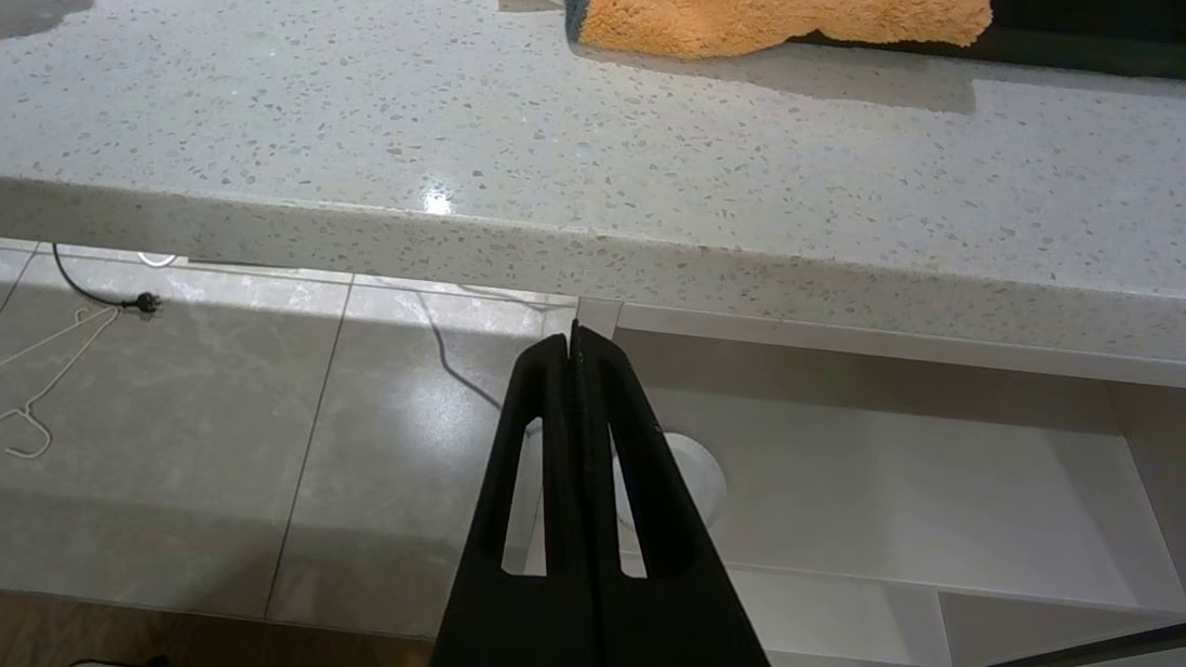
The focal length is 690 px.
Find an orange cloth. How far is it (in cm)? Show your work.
Location: (685, 24)
Edges: (568, 24), (988, 24)
Size in pixels = 988 − 568 = 420 px
Physical size ≈ 17.3 cm
Distance = focal length × physical size / size in pixels = 690 × 17.3 / 420 = 28.4 cm
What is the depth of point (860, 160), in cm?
27.8
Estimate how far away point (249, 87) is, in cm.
28.9
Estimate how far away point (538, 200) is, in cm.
26.4
